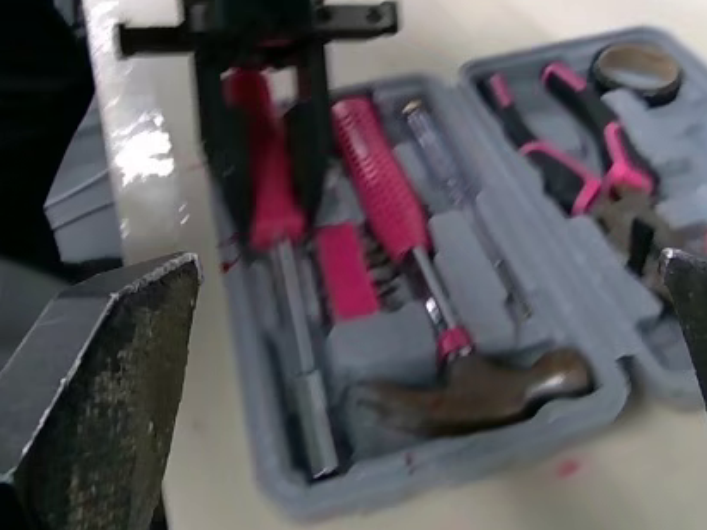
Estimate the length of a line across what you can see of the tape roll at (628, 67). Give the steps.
Physical span ≈ 4.4 cm
Edge pixels: (593, 57), (682, 84)
Span in pixels = √((682 − 593)² + (84 − 57)²) = 93 px
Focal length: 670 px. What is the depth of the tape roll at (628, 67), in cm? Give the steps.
Distance from the camera = focal length × physical span / span in pixels = 670 × 4.4 / 93 = 31.7 cm
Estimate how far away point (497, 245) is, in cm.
26.4
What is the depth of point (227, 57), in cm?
24.1
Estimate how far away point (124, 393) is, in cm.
7.2
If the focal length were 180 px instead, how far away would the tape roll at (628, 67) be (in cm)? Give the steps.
Distance from the camera = focal length × physical span / span in pixels = 180 × 4.4 / 93 = 8.5 cm
